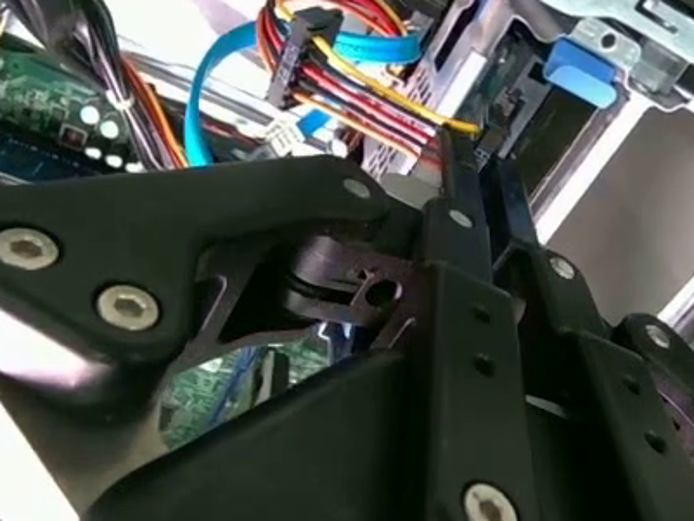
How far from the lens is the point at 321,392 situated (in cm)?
7.9

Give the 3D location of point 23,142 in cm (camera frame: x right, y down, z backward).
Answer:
(-14.2, -5.2, -31.5)

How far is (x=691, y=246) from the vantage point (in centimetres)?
20.6

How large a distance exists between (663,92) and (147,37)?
0.232m

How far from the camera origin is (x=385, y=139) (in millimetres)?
160

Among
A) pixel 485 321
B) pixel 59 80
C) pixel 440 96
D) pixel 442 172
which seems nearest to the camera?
pixel 485 321

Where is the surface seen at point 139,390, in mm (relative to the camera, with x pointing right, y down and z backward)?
(-21, 13, -72)

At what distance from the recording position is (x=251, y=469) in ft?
0.222

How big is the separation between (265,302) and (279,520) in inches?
1.92

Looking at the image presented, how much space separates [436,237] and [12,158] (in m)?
0.253

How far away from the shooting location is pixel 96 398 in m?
0.071

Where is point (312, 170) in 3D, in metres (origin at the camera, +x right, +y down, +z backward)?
(-0.005, -0.014, -0.110)

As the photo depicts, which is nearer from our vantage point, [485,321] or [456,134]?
[485,321]

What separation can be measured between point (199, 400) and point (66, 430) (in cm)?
35.7

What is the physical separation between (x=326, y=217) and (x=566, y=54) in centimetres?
7.8

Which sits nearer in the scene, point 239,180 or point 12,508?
point 12,508

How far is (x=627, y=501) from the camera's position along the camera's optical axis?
0.074 meters

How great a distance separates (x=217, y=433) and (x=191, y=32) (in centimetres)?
27.1

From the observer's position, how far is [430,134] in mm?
158

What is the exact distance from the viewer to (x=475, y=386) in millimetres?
78

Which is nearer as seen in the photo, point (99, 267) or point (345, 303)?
point (99, 267)

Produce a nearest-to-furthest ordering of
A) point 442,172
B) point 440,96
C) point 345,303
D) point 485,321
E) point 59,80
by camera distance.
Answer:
point 485,321 < point 345,303 < point 442,172 < point 440,96 < point 59,80

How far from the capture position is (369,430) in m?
0.077
